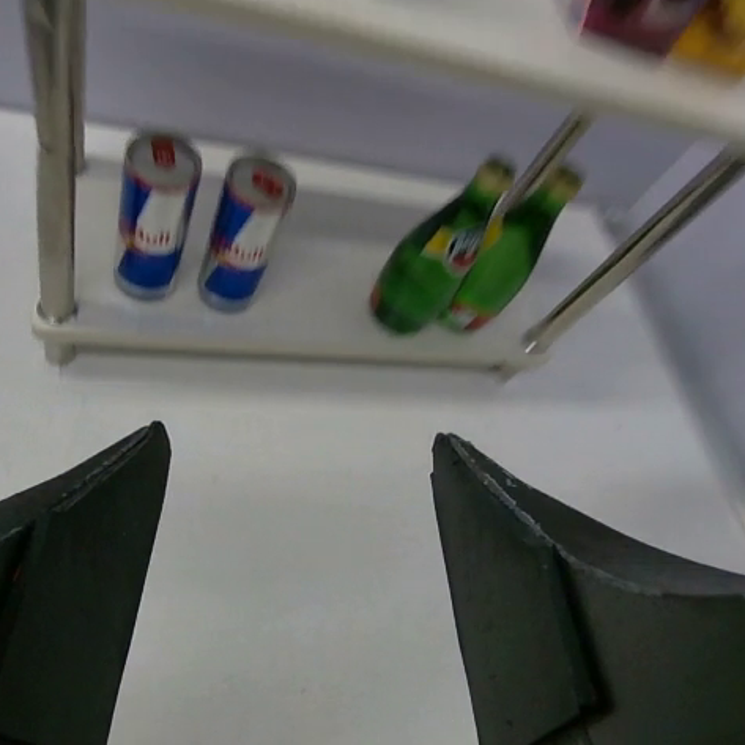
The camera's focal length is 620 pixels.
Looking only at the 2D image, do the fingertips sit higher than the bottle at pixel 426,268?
No.
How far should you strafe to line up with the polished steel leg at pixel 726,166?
Right by 28.5 centimetres.
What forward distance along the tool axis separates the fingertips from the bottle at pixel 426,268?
31.0 centimetres.
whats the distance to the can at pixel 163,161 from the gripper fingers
33.1 centimetres.
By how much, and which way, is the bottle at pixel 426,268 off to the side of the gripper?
Right by 8.6 centimetres.
